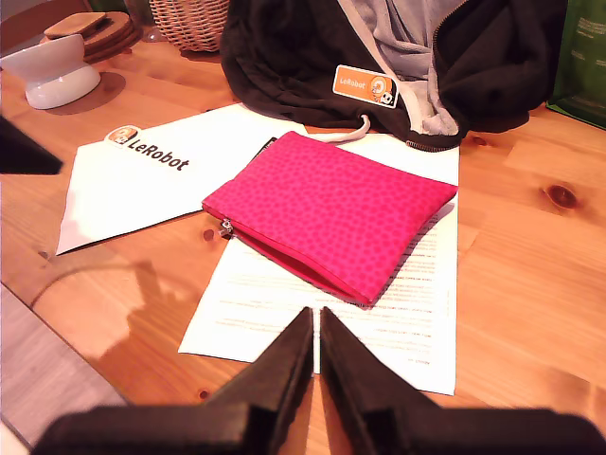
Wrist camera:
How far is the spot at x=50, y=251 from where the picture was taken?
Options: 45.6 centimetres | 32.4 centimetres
45.6 centimetres
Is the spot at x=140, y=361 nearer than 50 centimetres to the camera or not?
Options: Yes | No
Yes
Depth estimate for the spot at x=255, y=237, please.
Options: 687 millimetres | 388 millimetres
388 millimetres
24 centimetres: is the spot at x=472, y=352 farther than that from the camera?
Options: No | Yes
Yes
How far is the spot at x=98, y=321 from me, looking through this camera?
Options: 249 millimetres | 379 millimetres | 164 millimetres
379 millimetres
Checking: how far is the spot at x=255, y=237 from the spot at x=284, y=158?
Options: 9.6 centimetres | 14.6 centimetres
9.6 centimetres
